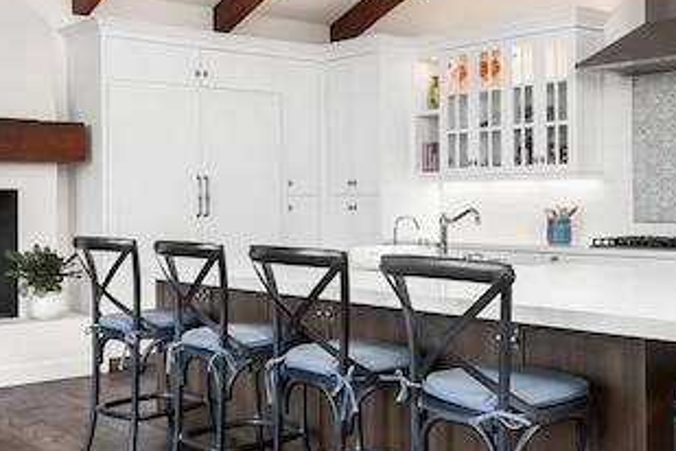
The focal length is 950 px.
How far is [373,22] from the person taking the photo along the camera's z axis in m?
8.16

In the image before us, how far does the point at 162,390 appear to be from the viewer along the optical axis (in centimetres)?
485

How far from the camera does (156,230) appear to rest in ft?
22.8

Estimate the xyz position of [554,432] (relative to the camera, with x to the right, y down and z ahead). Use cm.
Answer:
(66, 63, 290)

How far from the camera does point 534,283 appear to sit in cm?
331

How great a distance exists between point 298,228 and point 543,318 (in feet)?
16.7

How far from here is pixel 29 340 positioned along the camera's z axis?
21.5ft

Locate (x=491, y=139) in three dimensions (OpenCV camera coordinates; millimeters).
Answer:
(1108, -625, 6801)

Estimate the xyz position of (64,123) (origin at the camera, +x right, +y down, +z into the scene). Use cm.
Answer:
(-186, -71, 675)

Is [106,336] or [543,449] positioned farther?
[106,336]

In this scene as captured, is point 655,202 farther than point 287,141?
No

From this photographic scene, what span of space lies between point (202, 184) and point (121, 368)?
4.60 ft

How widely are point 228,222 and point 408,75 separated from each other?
1783 mm

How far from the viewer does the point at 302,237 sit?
772 cm

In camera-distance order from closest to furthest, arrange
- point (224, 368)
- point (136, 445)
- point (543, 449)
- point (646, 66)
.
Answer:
point (543, 449), point (224, 368), point (136, 445), point (646, 66)

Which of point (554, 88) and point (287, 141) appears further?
point (287, 141)

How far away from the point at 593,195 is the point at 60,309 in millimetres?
3759

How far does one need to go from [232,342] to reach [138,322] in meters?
0.73

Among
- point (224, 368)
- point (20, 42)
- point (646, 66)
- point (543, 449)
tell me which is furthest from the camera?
point (20, 42)

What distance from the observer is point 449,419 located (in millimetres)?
2702

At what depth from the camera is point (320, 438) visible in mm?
3919

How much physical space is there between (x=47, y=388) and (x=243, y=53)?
2.79 metres

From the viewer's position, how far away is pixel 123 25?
6.73m
